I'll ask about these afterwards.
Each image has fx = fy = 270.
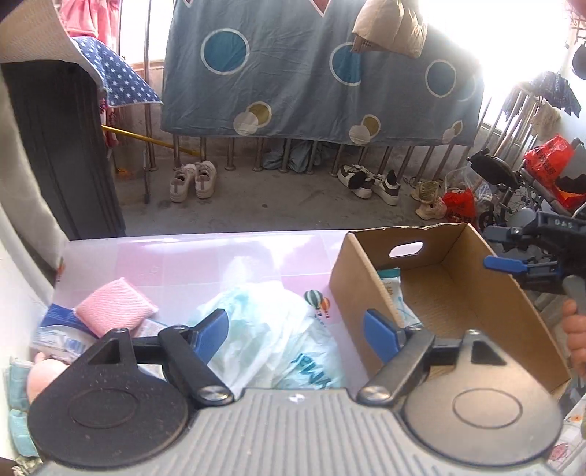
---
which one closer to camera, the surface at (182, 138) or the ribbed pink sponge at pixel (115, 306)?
It's the ribbed pink sponge at pixel (115, 306).
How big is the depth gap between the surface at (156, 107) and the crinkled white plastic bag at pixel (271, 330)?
Around 834 mm deeper.
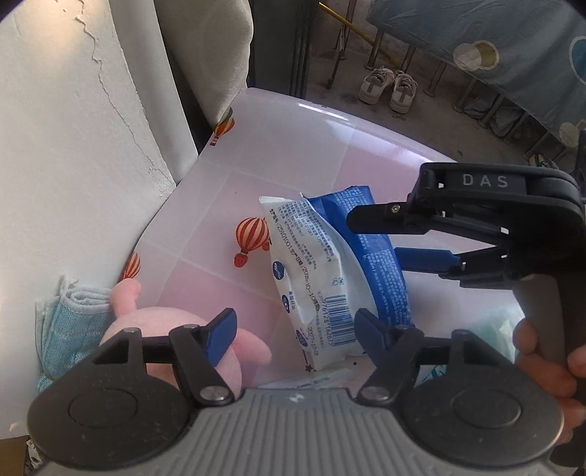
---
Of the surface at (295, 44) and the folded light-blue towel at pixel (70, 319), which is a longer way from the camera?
The surface at (295, 44) is more distant.
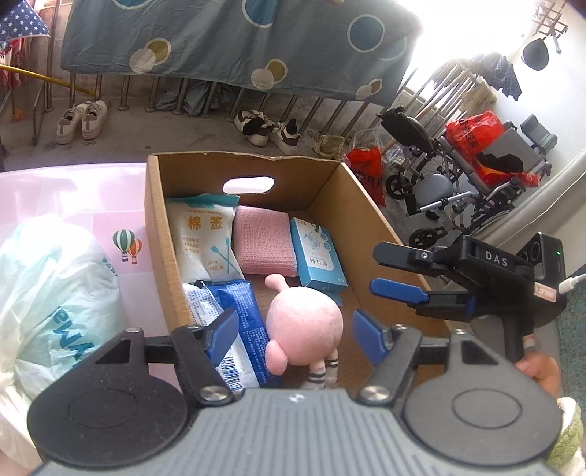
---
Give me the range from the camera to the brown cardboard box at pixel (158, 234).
I'd say 211 mm.
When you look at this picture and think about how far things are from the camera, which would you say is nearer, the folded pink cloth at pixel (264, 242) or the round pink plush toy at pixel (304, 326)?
The round pink plush toy is closest.
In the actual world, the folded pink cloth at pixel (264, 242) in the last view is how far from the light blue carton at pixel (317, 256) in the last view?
roughly 81 mm
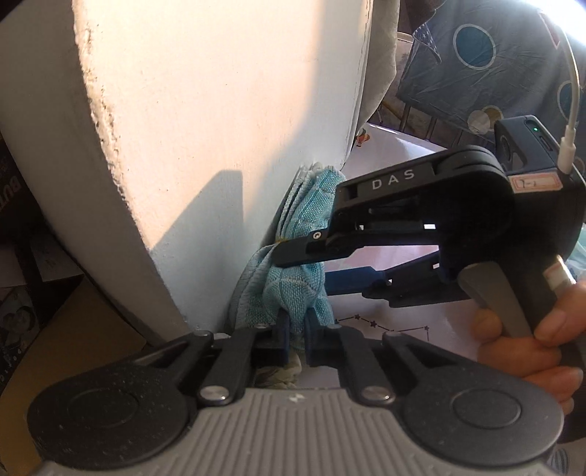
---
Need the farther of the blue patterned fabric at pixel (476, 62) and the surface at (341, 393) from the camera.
That would be the blue patterned fabric at pixel (476, 62).
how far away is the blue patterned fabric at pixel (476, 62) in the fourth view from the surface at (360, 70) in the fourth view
That's roughly 1142 mm.
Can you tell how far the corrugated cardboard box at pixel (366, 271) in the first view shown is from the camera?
Close to 335 mm.
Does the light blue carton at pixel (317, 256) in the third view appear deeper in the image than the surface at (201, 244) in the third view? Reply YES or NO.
YES
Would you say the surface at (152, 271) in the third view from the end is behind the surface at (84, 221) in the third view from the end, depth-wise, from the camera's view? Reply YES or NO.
YES
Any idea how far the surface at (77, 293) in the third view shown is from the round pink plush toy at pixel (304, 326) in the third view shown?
About 226 mm.
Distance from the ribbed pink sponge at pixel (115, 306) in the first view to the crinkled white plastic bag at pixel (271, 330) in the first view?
It comes to 240 mm.
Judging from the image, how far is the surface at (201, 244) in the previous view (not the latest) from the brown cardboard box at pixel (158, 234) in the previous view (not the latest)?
Around 103 mm, point to point.
